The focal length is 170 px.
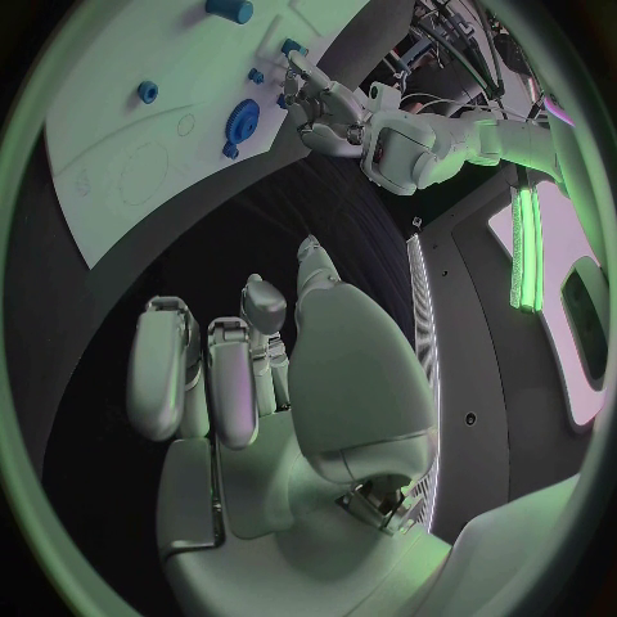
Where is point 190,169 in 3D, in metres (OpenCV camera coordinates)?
(-0.160, -0.157, 0.185)

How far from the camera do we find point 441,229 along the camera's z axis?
1.779 m

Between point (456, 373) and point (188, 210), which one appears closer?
point (188, 210)

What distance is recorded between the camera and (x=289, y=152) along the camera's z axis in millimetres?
484

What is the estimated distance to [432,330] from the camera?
1314 millimetres

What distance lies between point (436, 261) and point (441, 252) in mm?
128

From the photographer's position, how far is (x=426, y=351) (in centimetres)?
126.5

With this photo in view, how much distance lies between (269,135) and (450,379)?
1.554 m

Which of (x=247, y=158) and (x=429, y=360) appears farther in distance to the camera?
(x=429, y=360)

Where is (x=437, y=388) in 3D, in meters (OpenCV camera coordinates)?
(1.018, 0.500, 1.034)

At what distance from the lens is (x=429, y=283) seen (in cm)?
159.4

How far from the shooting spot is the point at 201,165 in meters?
0.198

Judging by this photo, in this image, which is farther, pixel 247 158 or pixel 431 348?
pixel 431 348

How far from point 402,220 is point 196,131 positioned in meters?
2.741

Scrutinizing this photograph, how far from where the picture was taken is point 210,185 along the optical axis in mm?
265

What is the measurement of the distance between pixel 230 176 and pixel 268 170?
19.0cm

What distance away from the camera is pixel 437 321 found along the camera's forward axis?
4.326ft
